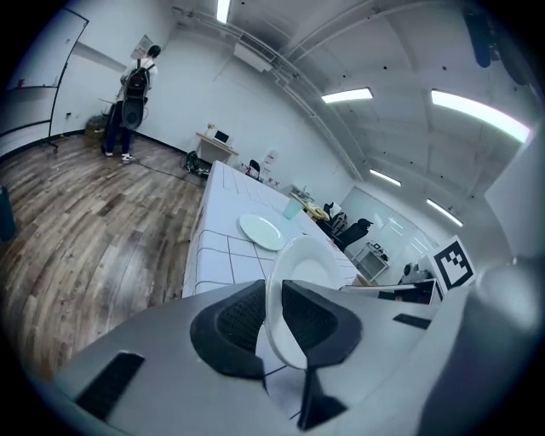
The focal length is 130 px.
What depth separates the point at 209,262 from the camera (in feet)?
0.64

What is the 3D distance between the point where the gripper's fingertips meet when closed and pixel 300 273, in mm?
35

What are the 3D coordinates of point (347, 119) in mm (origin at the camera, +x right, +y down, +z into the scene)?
(2428, -3160, 3227)

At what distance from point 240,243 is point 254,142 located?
369.5cm

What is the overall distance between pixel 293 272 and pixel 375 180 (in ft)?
21.21

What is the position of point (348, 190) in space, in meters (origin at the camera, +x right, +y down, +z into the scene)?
(3.578, -1.257, 5.503)

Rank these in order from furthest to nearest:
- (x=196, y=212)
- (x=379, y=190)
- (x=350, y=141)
(x=379, y=190) > (x=350, y=141) > (x=196, y=212)

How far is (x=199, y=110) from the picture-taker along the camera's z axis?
2358 millimetres

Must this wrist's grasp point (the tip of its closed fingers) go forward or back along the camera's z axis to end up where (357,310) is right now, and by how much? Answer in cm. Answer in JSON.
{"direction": "back", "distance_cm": 5.7}

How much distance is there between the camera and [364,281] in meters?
0.42

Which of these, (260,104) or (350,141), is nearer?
(260,104)

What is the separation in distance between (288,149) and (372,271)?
4.77 meters

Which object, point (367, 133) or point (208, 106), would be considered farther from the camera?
point (367, 133)

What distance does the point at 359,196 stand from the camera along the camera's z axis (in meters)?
4.96

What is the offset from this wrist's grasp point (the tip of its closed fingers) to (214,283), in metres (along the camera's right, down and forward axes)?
(-0.095, 0.046, 0.058)

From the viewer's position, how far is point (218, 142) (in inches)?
92.48

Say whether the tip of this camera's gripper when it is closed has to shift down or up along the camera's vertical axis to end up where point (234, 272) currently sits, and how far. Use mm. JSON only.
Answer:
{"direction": "down", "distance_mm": 44}

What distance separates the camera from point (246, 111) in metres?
2.76

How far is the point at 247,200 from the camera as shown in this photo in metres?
0.54

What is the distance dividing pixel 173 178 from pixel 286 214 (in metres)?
2.03

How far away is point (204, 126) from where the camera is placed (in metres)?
2.62

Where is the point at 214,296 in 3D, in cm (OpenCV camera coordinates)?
(-3.8, 5.1, 7.0)

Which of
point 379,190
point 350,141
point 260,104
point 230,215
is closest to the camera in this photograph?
point 230,215

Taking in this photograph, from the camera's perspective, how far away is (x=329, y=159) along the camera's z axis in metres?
4.33

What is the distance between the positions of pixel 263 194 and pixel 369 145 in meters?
5.45

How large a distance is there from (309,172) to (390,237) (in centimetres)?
365.6

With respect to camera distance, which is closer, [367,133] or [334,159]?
[367,133]
